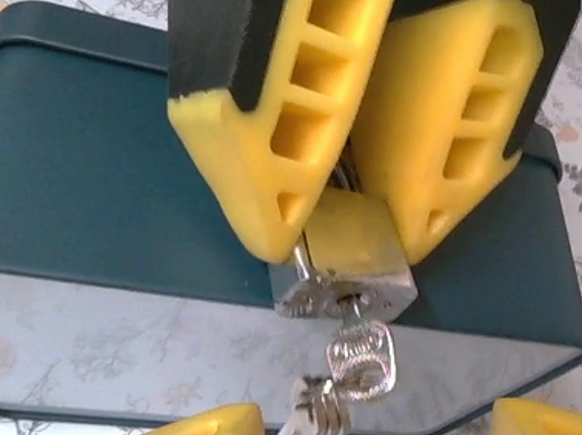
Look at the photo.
1. Hey, can you tell whether the gripper is left or right of the blue box at (108, 156) in this picture?
a. left b. right
b
2. Does 1.1 cm of forward motion undershoot the key at (361, 360), in terms of where the gripper's fingertips end up?
a. Yes b. No
a
3. which direction does the key at (361, 360) need to be dragged to reach the blue box at (108, 156), right or left?
a. left b. right
a
4. I need the gripper to get away from the blue box at (108, 156). In the image, should it go down or up?
a. down b. up
a
5. To be placed on the key at (361, 360), does the blue box at (108, 156) have to go down or up in the frame?
a. up b. down
b
